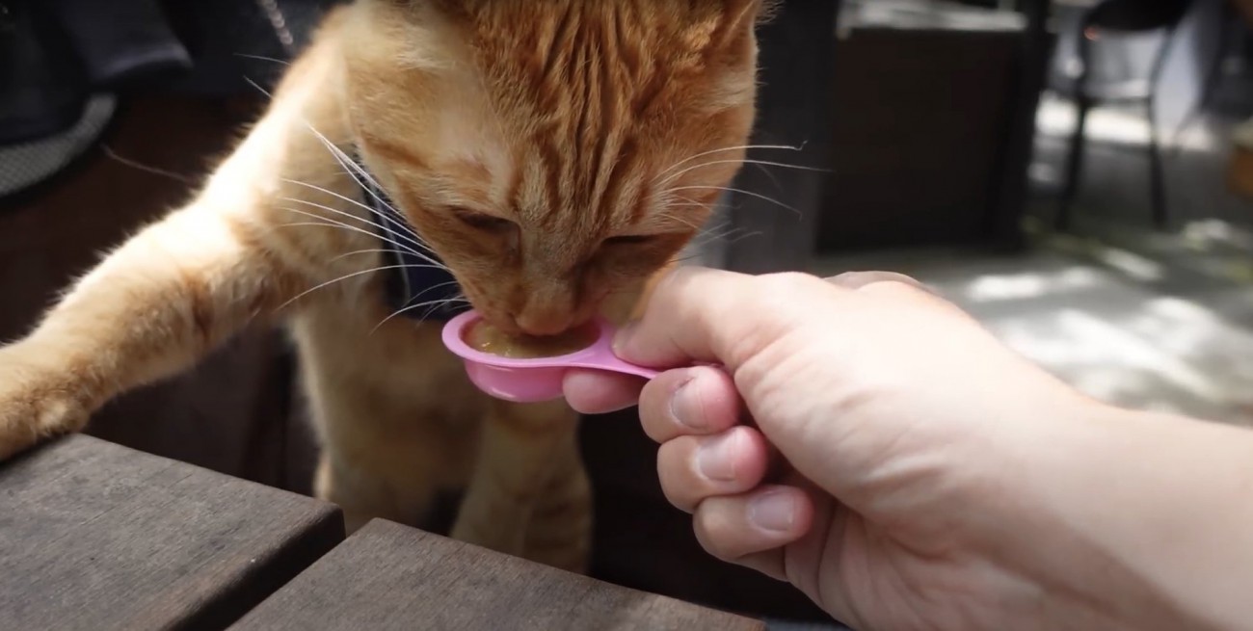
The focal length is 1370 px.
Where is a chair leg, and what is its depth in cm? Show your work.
Position in the image: (1154, 136)
Edge pixels: (1157, 228), (1166, 30)
Size in the image = sqrt((1166 - 1157)^2 + (228 - 30)^2) = 198 px
Actual size ≈ 33.0 cm
Distance = focal length * actual size / size in the image = 1370 * 33.0 / 198 = 228.3 cm
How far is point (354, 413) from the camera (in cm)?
84.3
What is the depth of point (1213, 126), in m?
2.614
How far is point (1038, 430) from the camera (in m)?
0.484
